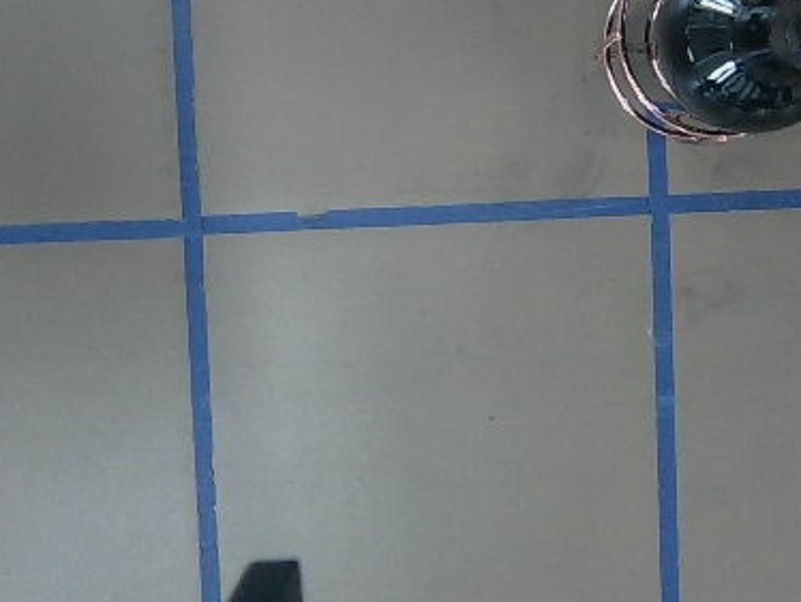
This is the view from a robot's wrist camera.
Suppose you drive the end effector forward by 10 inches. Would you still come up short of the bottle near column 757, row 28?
no

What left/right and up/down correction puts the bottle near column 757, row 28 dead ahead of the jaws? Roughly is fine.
3 inches right, 4 inches up

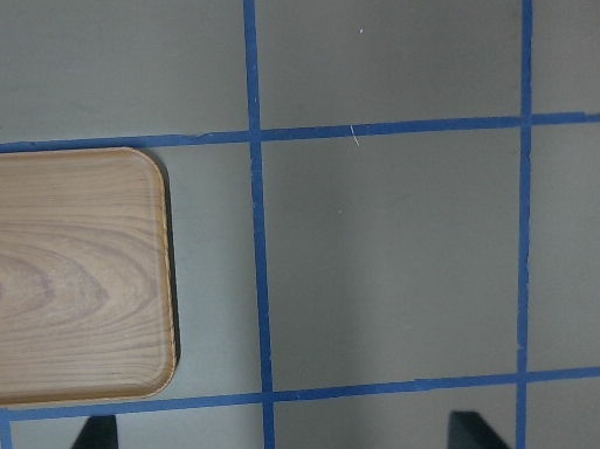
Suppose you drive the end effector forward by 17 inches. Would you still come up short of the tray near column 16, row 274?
no

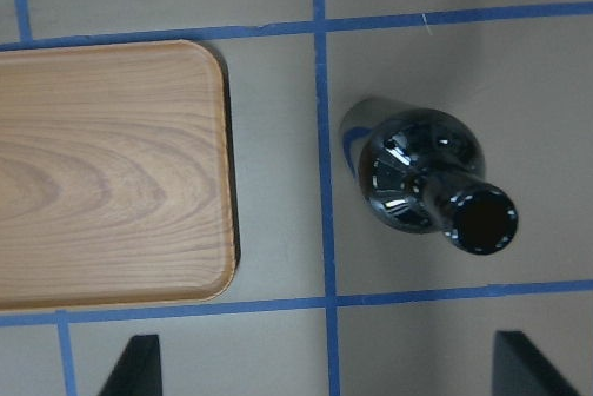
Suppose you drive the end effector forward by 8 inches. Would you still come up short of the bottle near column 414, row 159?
no

